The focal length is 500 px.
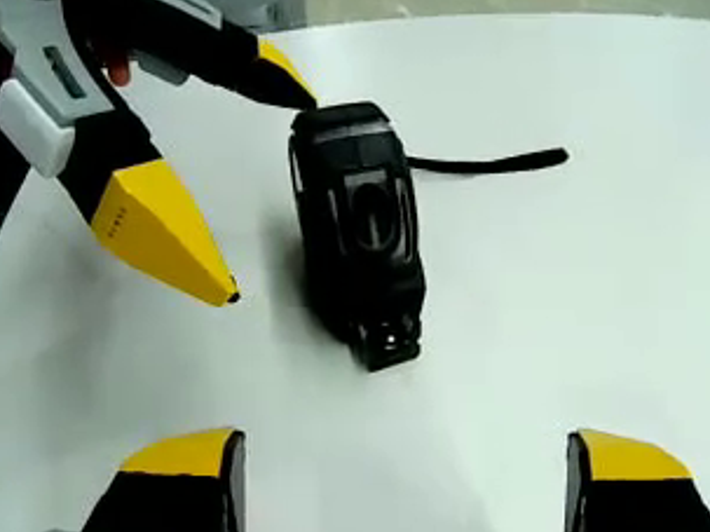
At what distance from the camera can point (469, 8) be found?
2.85m

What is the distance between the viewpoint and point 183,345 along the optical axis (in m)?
0.23

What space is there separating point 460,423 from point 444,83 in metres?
0.32

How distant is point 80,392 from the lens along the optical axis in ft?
0.69

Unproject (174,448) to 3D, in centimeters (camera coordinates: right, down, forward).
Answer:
(-4.0, 4.1, 9.9)

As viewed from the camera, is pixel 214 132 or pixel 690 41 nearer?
pixel 214 132

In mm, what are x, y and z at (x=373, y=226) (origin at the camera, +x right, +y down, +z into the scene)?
(7, -16, 194)

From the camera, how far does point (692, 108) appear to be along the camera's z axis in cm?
37.9

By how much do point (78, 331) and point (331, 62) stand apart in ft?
1.15

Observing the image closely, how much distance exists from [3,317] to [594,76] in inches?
21.04

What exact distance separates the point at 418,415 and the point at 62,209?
0.919ft

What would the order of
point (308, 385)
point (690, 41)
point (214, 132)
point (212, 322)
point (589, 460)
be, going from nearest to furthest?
point (589, 460) < point (308, 385) < point (212, 322) < point (214, 132) < point (690, 41)

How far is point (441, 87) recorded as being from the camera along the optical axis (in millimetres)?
409

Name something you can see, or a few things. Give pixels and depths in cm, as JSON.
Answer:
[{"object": "tape measure", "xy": [364, 228], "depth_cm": 19.5}]

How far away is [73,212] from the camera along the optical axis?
1.020 ft

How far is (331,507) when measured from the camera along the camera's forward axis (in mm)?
174

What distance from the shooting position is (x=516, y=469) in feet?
0.59
